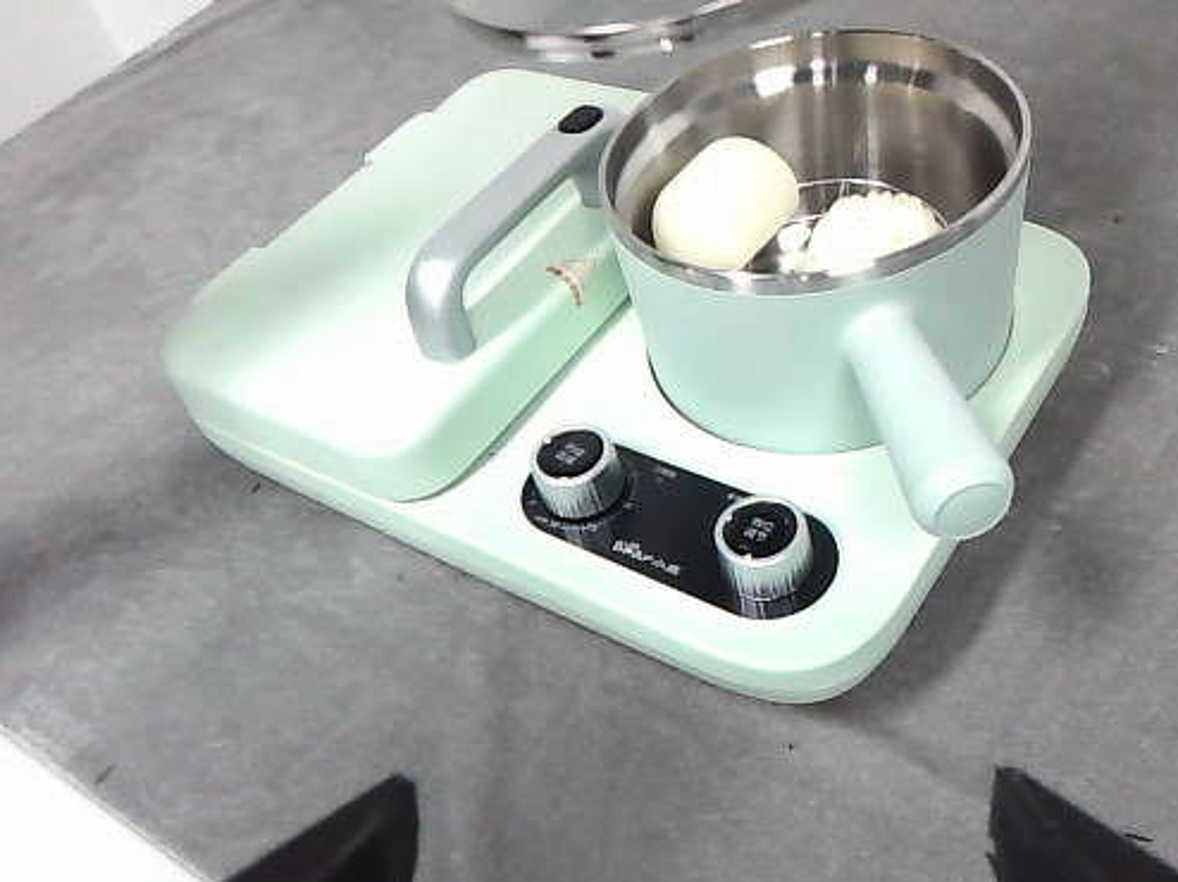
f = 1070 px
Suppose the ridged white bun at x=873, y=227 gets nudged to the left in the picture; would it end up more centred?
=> yes
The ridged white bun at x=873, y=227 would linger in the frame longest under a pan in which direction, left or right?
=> right
